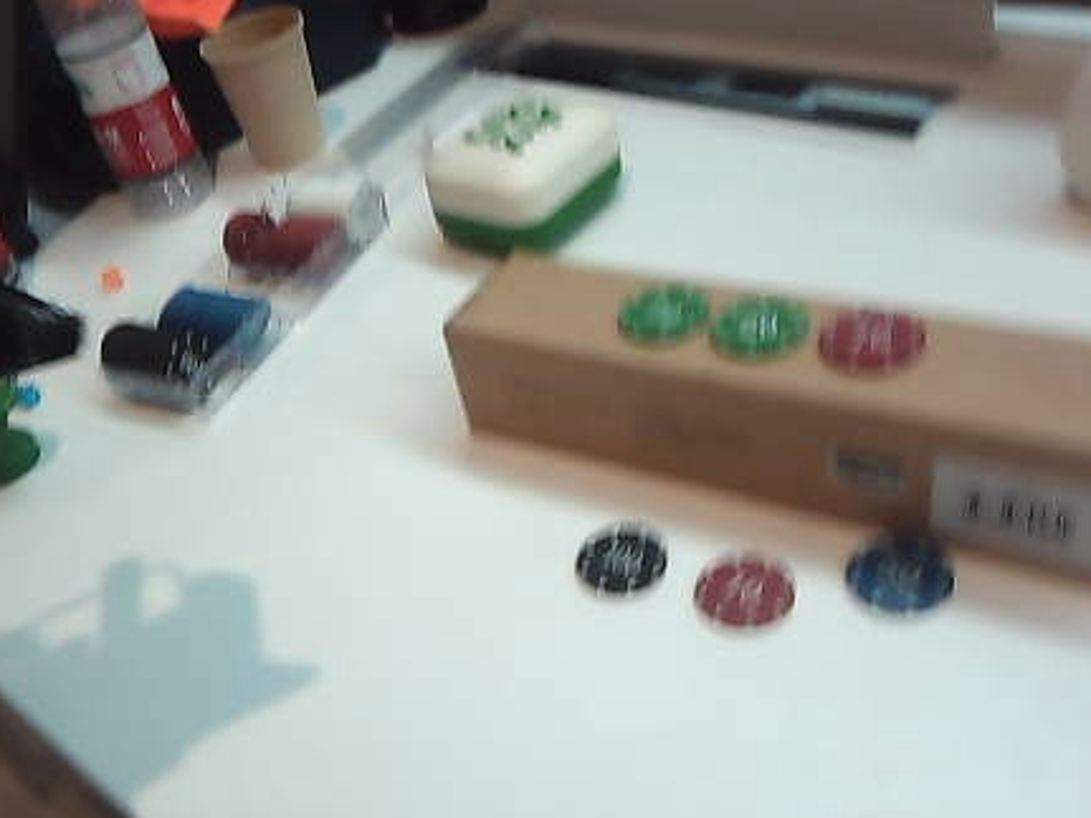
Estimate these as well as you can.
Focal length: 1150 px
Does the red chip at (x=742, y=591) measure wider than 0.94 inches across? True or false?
true
